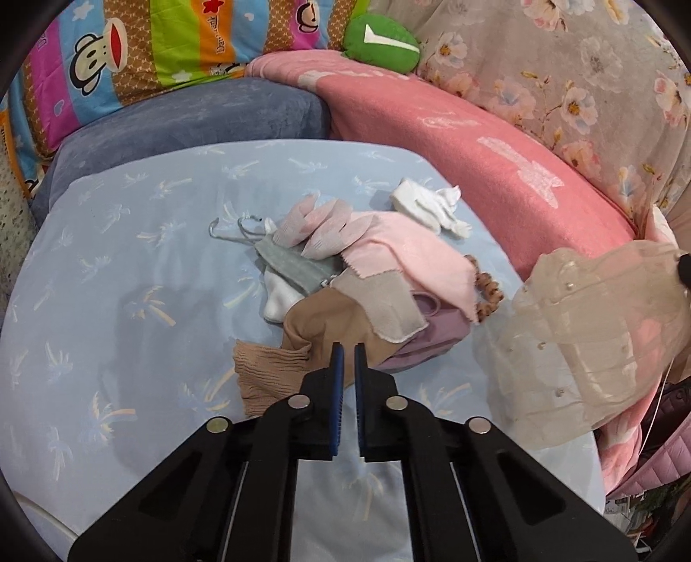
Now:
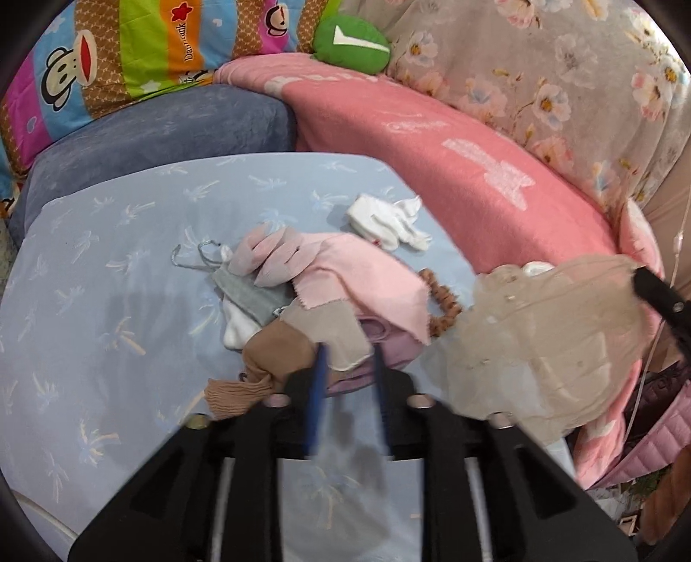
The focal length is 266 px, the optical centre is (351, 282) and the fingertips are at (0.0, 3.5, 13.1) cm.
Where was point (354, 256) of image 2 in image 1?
[405, 232]
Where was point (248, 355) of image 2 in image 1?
[290, 322]
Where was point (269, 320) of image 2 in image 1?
[316, 290]
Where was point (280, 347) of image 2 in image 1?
[328, 315]
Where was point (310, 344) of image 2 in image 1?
[363, 312]
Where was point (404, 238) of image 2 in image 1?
[446, 225]
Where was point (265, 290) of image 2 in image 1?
[312, 262]
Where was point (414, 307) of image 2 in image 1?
[464, 286]
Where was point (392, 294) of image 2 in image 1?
[443, 271]
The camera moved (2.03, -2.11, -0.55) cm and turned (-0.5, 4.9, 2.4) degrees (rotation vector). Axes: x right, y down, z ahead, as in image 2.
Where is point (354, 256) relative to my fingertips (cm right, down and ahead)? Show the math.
Match in image 1: (405, 232)
Lens distortion: small
Corrected for the turn = (405, 232) rotated by (0.5, -4.9, -2.4) degrees = (380, 229)
Disparity in y = 229 - 256 = -27 px
Pixels from centre = 229 - 282 = -53 px
Depth = (focal length * move down - pixels from centre * move ahead) / disparity = (266 * (-2.11) - (-53) * (-0.55)) / (-27) = (-561.26 - 29.15) / (-27) = -590.41 / (-27) = 21.9 cm
Right of the camera = (x - centre x) * depth / focal length = (354 - 351) * 21.9 / 266 = 0.2 cm
Down from the camera = (y - centre y) * depth / focal length = (256 - 282) * 21.9 / 266 = -2.1 cm
Offset = (right, down, depth) - fingertips = (0.2, -2.1, 21.9) - (0.0, 3.5, 13.1) = (0.2, -5.6, 8.8) cm
Between the fingers? no
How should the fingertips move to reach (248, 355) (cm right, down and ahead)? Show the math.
Match in image 1: (290, 322)
Lens distortion: too large to triangulate
Estimated depth ~ 15.6 cm
Right of the camera ~ -6.5 cm
Down from the camera ~ 4.6 cm
Offset = (right, down, depth) - fingertips = (-6.5, 4.6, 15.6) - (0.0, 3.5, 13.1) = (-6.5, 1.1, 2.5) cm
Between the fingers? no
